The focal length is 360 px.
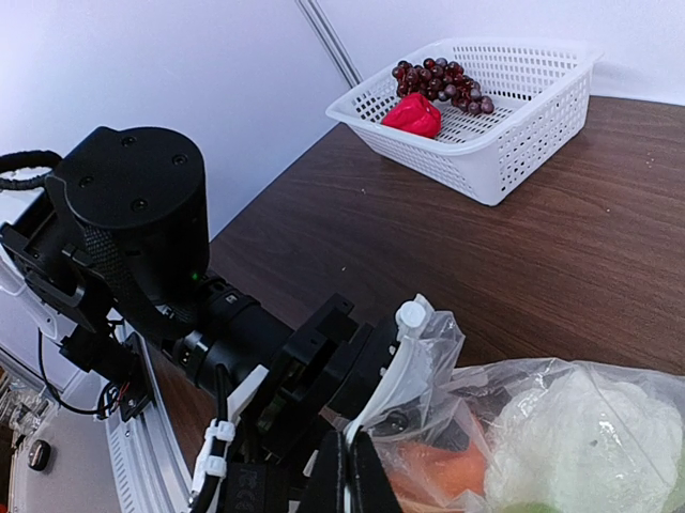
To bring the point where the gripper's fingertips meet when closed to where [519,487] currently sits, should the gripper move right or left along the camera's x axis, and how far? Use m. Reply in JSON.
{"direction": "right", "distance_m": 0.089}

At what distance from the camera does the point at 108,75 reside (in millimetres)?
521

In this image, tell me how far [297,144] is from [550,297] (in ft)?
2.21

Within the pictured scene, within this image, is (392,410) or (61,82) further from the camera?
(61,82)

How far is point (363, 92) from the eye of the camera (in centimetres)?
54.7

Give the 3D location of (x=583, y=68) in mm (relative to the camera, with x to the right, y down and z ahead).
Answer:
(239, -188, 281)

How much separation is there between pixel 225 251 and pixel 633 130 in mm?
650

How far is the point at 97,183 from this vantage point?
10.7cm

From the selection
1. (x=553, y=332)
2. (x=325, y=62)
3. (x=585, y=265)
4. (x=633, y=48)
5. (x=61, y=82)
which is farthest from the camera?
(x=325, y=62)

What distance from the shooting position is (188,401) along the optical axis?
39.6 centimetres

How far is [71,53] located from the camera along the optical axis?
0.46 m

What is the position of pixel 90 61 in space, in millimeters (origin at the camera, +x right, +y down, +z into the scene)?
(-478, -359, 489)

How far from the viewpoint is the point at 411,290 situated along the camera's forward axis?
352 millimetres

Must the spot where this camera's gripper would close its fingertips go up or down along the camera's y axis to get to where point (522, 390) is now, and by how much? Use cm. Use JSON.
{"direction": "down", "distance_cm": 2.5}

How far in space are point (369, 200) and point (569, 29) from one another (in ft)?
1.32

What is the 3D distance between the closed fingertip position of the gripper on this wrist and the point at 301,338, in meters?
0.06

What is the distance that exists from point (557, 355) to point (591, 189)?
190 millimetres

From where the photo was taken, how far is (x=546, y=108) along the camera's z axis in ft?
0.98

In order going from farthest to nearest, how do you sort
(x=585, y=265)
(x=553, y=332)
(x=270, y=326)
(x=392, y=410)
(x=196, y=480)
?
1. (x=585, y=265)
2. (x=553, y=332)
3. (x=270, y=326)
4. (x=392, y=410)
5. (x=196, y=480)

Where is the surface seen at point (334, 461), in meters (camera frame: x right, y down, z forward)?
(-0.003, 0.048, 0.074)

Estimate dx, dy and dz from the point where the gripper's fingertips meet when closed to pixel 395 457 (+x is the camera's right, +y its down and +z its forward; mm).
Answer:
(23, 50, 73)

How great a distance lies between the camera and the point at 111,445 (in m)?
0.40

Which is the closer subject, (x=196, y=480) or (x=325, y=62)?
(x=196, y=480)

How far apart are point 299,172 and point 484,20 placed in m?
0.45

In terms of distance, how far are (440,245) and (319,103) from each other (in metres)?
0.59

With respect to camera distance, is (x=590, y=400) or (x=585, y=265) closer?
(x=590, y=400)

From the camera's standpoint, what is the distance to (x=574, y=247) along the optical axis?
0.28m
